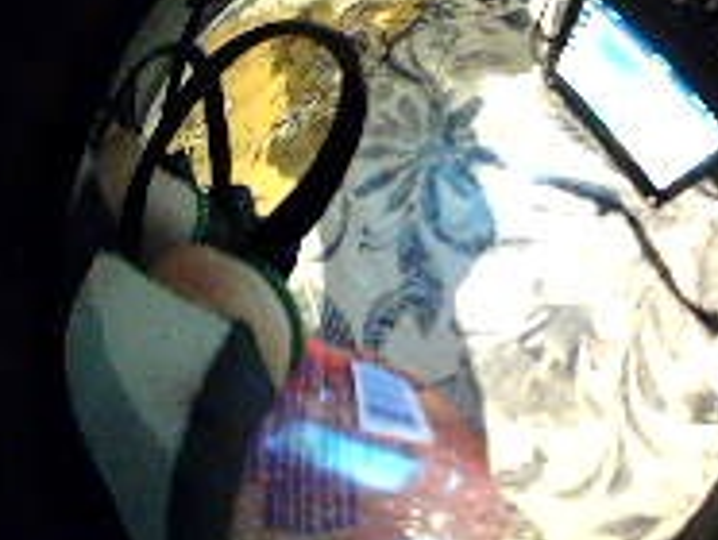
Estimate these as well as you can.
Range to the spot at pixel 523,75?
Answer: 7 inches.
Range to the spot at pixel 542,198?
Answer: 7 inches.
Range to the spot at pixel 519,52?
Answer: 8 inches.
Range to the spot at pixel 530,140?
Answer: 7 inches.
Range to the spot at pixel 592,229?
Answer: 6 inches.
